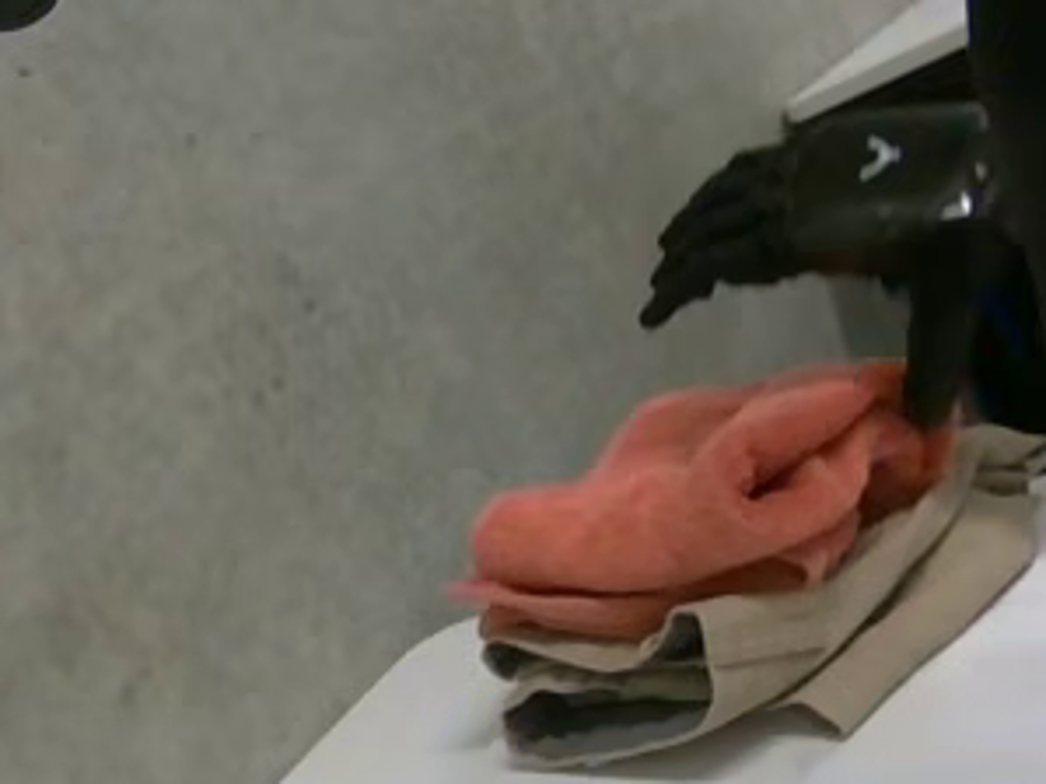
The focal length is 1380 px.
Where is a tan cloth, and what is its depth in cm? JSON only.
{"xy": [830, 649], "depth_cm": 57.9}
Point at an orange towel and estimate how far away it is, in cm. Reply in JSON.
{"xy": [729, 491], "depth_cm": 56.0}
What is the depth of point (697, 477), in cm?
56.8
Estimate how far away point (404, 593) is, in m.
0.99
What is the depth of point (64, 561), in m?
0.79
